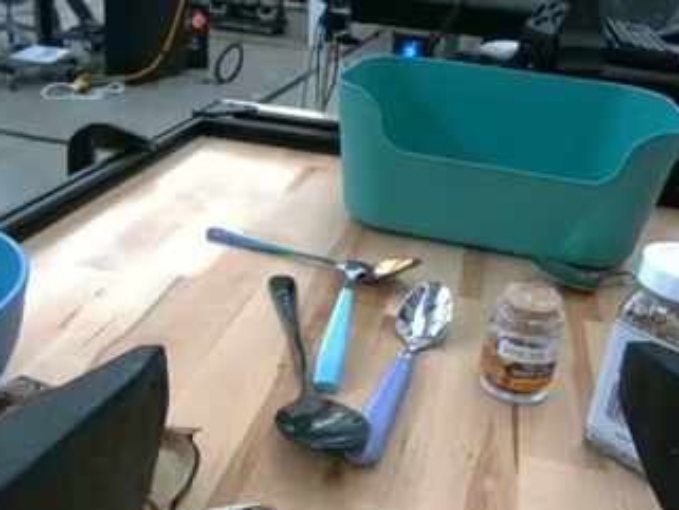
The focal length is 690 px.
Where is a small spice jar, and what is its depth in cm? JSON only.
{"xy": [523, 339], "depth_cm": 35.7}
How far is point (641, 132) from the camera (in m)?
0.586
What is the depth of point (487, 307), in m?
0.468
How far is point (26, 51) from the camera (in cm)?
439.5
